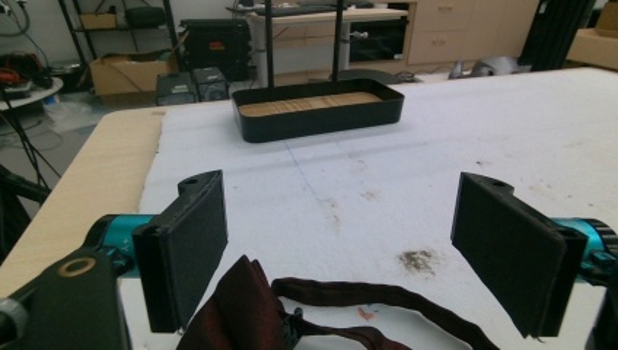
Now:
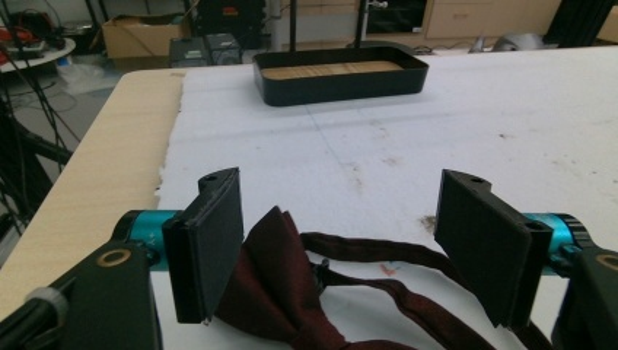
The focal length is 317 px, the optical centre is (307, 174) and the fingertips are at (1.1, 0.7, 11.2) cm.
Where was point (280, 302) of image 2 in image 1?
out of view
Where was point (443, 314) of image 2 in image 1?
out of view
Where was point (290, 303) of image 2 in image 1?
out of view
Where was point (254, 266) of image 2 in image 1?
[222, 320]
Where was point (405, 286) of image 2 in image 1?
[382, 333]
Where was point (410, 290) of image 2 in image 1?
[386, 338]
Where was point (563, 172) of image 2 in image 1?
[539, 198]
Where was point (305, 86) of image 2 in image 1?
[283, 122]
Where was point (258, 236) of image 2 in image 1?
[226, 289]
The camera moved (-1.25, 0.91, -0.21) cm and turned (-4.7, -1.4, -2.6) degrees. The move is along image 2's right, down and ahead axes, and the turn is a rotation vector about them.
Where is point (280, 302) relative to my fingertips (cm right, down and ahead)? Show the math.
Same point in image 1: out of view, so can't triangulate
Depth by eye ~ 14.4 cm
Right of the camera = (x - centre x) * depth / focal length = (280 - 307) * 14.4 / 317 = -1.2 cm
Down from the camera = (y - centre y) * depth / focal length = (302 - 174) * 14.4 / 317 = 5.8 cm
Offset = (right, down, depth) - fingertips = (-1.2, 5.8, 14.4) - (1.1, 0.7, 11.2) = (-2.3, 5.1, 3.2) cm
Would the fingertips close on that exact spot? no
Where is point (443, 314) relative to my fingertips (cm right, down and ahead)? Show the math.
Same point in image 1: out of view, so can't triangulate
Depth by eye ~ 14.4 cm
Right of the camera = (x - centre x) * depth / focal length = (443 - 307) * 14.4 / 317 = 6.2 cm
Down from the camera = (y - centre y) * depth / focal length = (314 - 174) * 14.4 / 317 = 6.4 cm
Offset = (right, down, depth) - fingertips = (6.2, 6.4, 14.4) - (1.1, 0.7, 11.2) = (5.1, 5.7, 3.2) cm
Would the fingertips close on that exact spot? no
